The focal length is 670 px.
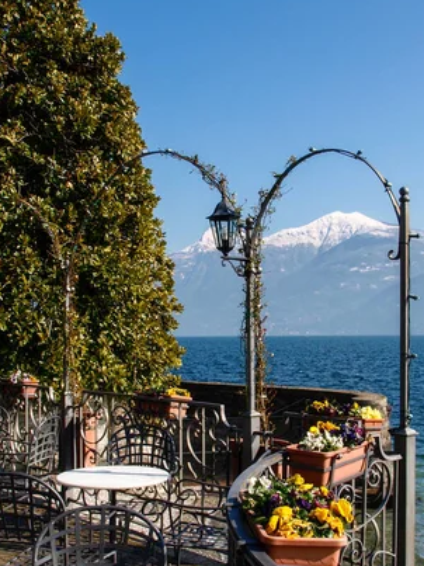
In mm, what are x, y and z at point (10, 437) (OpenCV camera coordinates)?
(-2270, 1746, 7600)

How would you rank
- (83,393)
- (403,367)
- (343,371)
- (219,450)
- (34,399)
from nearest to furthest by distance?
(403,367), (219,450), (83,393), (34,399), (343,371)

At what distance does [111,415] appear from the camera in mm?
7425

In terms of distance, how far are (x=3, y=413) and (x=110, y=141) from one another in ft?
19.5

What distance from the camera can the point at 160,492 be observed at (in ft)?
29.5

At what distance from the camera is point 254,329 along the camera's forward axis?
23.0 ft

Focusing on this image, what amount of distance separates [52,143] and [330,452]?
29.0ft

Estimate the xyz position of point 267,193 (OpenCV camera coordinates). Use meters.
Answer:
(0.56, -0.90, 6.89)

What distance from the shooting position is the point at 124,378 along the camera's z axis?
1223cm

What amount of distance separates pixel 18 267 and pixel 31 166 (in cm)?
186

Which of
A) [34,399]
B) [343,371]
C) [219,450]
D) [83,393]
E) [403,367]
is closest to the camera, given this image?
[403,367]

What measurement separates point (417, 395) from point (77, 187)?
112ft

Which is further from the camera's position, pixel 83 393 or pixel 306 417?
pixel 83 393

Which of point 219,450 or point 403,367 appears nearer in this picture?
point 403,367

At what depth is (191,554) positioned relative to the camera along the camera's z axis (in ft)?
19.1

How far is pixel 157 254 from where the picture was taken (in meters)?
13.3

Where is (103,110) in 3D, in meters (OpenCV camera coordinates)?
(-1.94, -3.08, 12.49)

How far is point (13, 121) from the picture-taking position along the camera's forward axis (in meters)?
11.6

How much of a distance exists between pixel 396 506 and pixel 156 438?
7.19 ft

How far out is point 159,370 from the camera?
12926mm

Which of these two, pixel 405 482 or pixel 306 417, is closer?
pixel 405 482

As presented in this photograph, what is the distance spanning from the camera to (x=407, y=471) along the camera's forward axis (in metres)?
5.02

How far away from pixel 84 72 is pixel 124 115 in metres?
1.07
